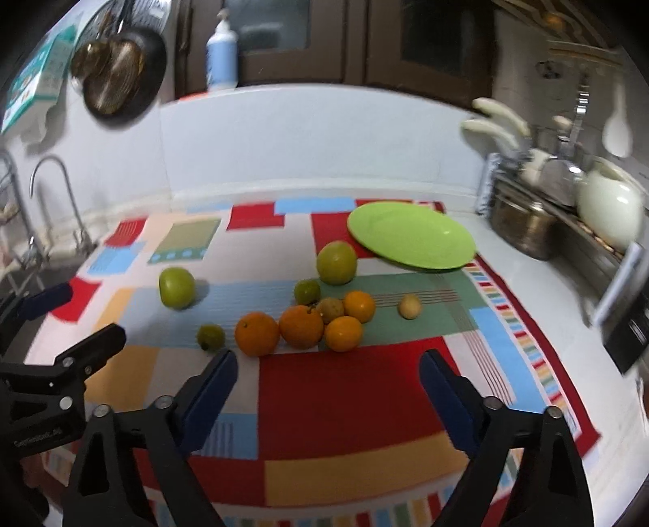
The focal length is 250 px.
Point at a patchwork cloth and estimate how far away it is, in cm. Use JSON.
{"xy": [345, 397], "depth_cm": 19.2}
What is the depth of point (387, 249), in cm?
35.9
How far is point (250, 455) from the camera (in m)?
0.146
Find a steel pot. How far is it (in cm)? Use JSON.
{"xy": [523, 227], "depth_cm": 38.1}
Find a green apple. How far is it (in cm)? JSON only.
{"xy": [177, 288], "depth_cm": 23.5}
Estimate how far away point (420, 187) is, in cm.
49.9
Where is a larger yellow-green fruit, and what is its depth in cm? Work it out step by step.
Position in the image: (336, 262)
Endpoints: (336, 240), (336, 285)
Apparent size = 285 - 240 = 45 px
Real size: about 5.3 cm
Depth = focal length * real size / apparent size = 250 * 5.3 / 45 = 29.4 cm
